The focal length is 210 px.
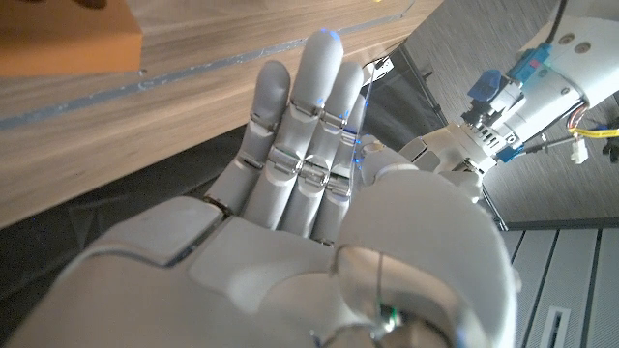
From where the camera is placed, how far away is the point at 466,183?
0.21 metres

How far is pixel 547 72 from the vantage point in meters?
0.18

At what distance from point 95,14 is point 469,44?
1.98 m

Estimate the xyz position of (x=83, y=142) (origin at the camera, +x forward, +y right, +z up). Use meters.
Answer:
(0.302, -0.323, 0.051)

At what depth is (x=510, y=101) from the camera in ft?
0.59

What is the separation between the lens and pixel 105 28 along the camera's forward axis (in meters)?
0.15

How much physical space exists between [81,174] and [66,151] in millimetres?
87

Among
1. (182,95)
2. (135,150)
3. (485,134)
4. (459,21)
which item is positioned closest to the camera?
(485,134)

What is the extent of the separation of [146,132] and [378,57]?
77.3cm

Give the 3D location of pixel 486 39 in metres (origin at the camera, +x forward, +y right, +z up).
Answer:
(1.416, 1.144, 0.868)

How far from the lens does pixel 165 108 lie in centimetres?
34.2

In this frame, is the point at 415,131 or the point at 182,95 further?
the point at 415,131

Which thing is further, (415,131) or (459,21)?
(459,21)

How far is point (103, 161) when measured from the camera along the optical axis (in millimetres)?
370

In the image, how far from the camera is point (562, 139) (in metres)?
1.30

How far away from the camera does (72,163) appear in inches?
12.92

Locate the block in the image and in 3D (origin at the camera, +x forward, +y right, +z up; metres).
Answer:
(67, 39), at (0.136, -0.155, 0.083)

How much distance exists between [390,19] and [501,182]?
5.824 ft
